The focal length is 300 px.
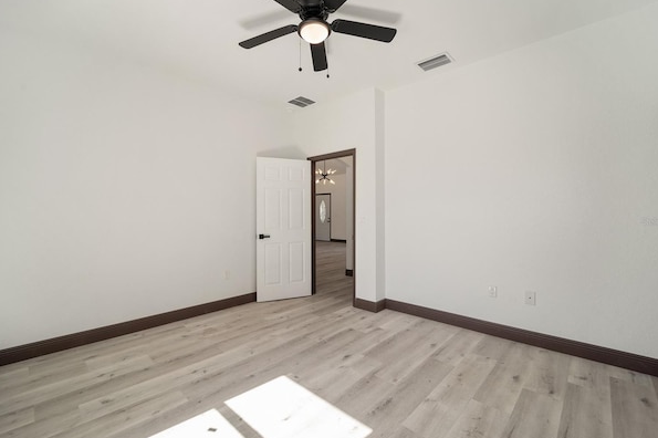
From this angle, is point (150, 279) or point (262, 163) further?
point (262, 163)

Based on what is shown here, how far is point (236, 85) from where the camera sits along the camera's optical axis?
3932mm

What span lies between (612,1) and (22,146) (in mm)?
5133

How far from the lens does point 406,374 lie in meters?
2.38

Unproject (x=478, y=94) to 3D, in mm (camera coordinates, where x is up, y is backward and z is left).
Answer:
(1369, -3277, -1642)

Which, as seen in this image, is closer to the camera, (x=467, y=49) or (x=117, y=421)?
(x=117, y=421)

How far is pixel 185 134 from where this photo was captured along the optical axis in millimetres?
3714

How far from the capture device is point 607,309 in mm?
2560

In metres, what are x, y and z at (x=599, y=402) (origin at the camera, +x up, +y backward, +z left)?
(-1.26, -2.04, -1.87)

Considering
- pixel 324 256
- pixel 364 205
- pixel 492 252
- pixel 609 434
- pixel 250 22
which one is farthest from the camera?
pixel 324 256

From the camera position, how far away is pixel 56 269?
2.81 meters

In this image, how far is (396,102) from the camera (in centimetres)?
396

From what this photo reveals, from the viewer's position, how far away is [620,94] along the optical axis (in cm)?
252

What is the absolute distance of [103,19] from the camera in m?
2.58

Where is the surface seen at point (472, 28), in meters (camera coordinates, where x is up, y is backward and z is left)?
(1.73, -2.70, -1.30)

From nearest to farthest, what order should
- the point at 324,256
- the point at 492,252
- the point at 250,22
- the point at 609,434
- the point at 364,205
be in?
the point at 609,434 → the point at 250,22 → the point at 492,252 → the point at 364,205 → the point at 324,256

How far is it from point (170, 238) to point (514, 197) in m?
3.89

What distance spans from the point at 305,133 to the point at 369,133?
1.28 metres

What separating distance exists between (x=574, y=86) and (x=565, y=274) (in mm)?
1722

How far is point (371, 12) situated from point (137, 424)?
3459mm

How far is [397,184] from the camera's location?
3.97 m

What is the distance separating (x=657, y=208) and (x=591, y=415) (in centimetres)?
170
